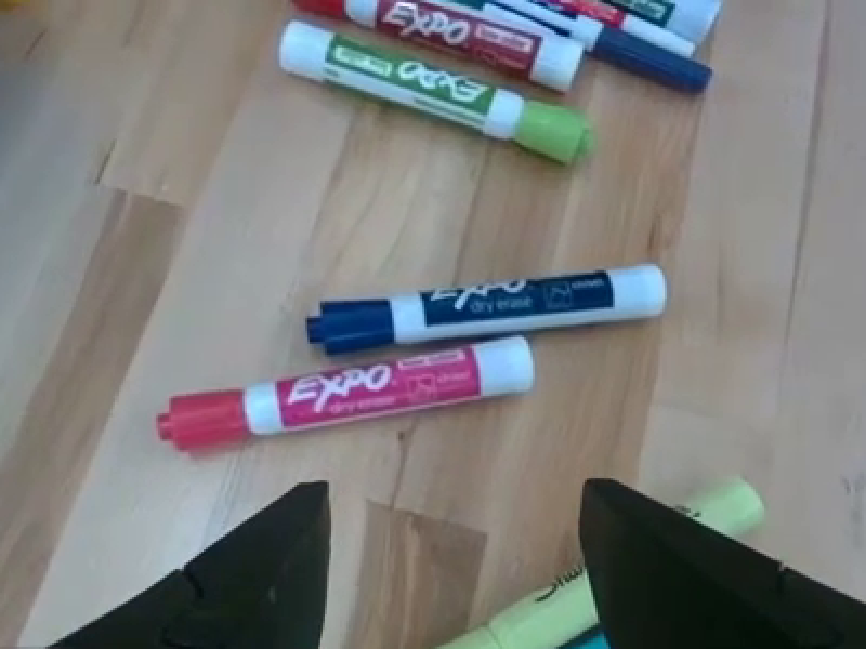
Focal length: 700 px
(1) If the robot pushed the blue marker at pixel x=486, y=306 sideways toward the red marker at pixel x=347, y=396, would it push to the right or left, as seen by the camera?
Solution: left
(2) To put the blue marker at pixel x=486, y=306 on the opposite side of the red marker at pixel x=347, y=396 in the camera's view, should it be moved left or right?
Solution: left
